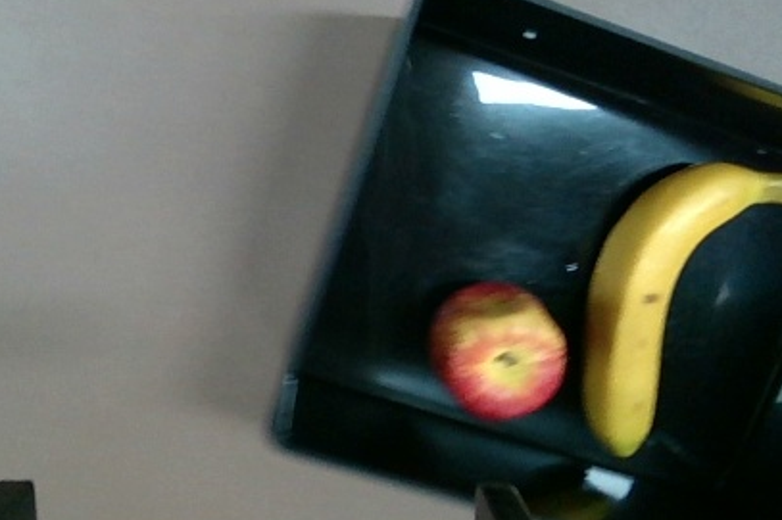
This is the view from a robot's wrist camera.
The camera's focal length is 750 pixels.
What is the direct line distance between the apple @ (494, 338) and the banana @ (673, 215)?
Just about 12.4 cm.
